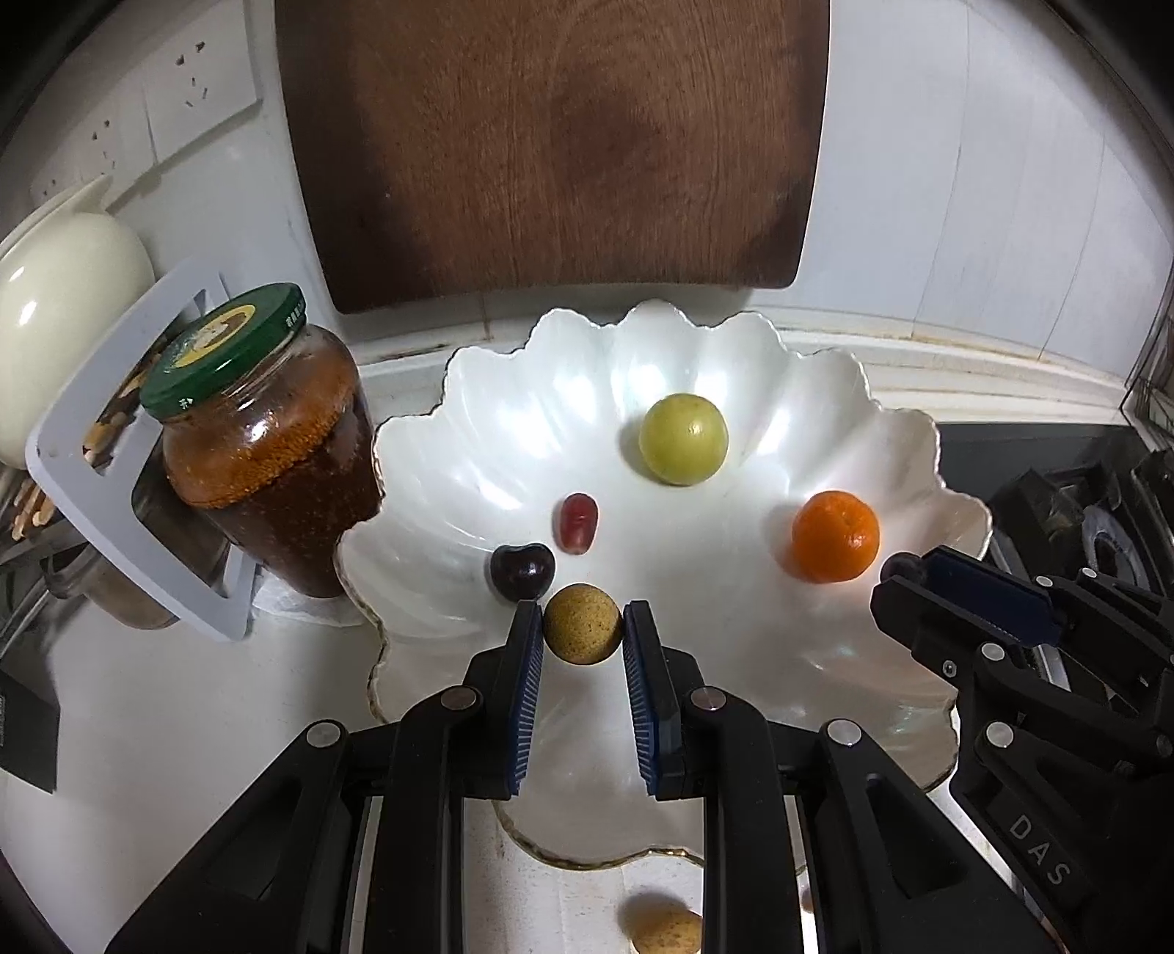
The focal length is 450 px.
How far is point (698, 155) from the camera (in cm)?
16.7
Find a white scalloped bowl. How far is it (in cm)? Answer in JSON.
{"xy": [536, 425], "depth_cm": 24.5}
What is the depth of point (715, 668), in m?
0.182
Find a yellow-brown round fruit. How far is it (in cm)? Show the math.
Position in the image: (580, 621)
Edges: (582, 583), (582, 664)
Size in the image = 664 - 583 = 81 px
Physical size ≈ 2.2 cm
Distance = focal length * physical size / size in the image = 450 * 2.2 / 81 = 12.2 cm
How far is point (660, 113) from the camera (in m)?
0.151
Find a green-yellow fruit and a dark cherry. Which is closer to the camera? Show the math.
Green-yellow fruit: pixel (682, 432), depth ≈ 22.0 cm
Dark cherry: pixel (519, 571), depth ≈ 19.2 cm
Comparison: 19.2 < 22.0
Closer to the camera: dark cherry
